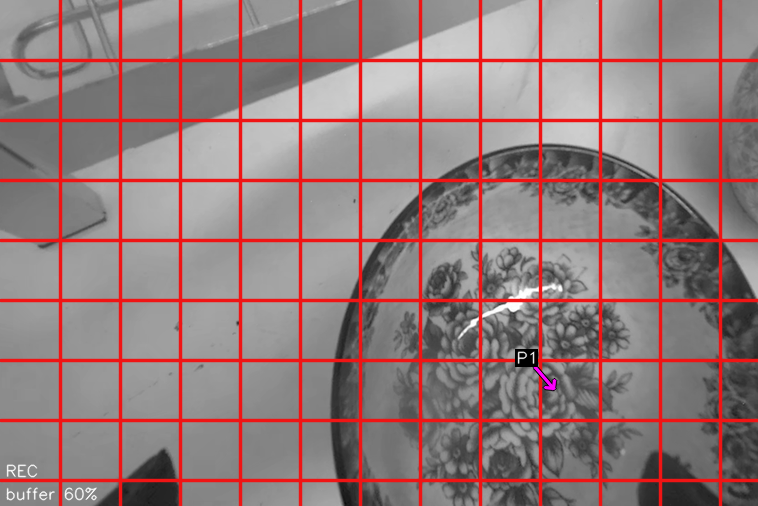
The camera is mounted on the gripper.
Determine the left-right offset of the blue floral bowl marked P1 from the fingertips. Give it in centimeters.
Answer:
5 centimetres right
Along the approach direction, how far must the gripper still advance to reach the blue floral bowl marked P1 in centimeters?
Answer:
Roughly 6 centimetres
